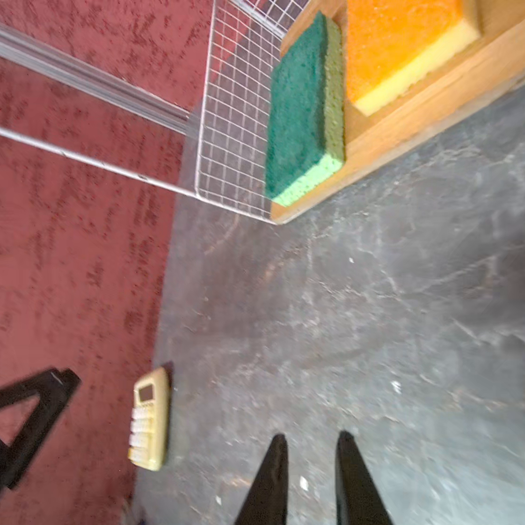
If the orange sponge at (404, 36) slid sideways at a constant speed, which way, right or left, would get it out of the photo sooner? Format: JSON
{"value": "right"}

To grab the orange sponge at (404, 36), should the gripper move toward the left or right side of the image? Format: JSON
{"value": "right"}

